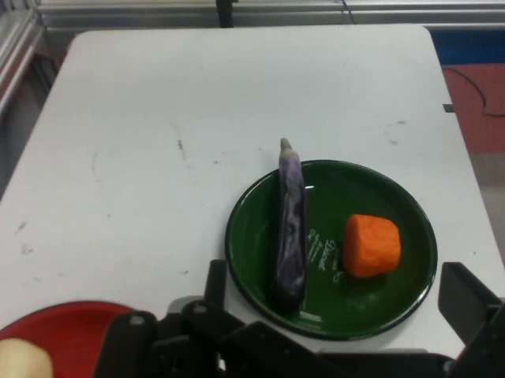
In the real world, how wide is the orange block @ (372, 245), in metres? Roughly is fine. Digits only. 0.06
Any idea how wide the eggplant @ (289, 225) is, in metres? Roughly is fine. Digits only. 0.03
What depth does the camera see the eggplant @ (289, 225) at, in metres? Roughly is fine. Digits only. 0.51
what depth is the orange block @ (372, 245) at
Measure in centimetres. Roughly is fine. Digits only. 47
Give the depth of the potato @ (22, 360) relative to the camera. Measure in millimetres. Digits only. 414
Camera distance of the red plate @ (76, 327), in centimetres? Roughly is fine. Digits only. 47
